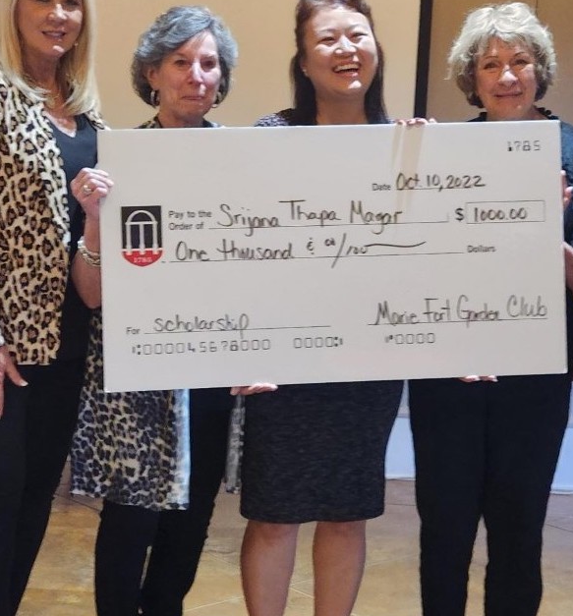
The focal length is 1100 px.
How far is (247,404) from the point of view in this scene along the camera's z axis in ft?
7.46

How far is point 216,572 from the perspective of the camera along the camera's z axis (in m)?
3.36

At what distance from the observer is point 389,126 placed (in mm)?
2118

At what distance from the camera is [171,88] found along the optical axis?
7.38 feet

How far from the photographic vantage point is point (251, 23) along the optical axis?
4.36 metres

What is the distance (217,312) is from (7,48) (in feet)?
2.24

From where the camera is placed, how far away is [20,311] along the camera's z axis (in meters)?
2.19

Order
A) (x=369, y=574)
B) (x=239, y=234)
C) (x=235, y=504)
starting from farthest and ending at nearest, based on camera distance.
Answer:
(x=235, y=504) > (x=369, y=574) > (x=239, y=234)

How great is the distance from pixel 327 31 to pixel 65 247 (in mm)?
673

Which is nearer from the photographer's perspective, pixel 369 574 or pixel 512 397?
pixel 512 397

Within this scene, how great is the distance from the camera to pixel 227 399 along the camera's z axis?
2351 millimetres

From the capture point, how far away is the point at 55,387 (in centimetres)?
229

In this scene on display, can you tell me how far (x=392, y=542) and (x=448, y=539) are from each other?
135cm

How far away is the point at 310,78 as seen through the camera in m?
2.25

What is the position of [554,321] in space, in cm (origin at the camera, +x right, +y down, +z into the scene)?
(53, 3, 216)

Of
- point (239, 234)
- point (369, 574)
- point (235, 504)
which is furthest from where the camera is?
point (235, 504)

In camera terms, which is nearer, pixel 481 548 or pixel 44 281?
pixel 44 281

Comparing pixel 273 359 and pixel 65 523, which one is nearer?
pixel 273 359

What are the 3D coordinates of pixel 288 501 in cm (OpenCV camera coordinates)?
(0, 40, 227)

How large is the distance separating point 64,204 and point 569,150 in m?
1.05

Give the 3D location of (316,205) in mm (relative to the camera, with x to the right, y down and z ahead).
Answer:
(59, -198, 2131)

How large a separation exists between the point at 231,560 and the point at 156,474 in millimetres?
1273

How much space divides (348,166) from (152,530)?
89 cm
